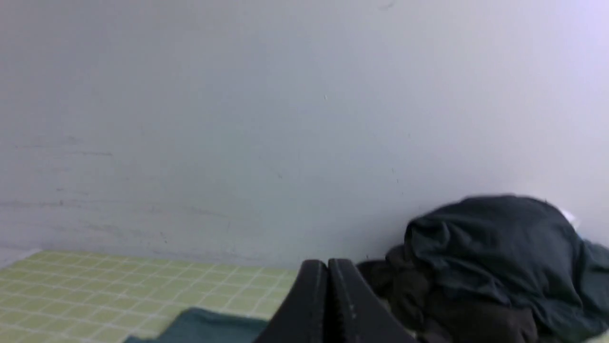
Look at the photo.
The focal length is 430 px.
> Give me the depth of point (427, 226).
63 centimetres
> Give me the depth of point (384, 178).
70 centimetres
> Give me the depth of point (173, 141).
78 centimetres
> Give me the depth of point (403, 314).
60 centimetres
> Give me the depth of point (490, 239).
58 centimetres
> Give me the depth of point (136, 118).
78 centimetres
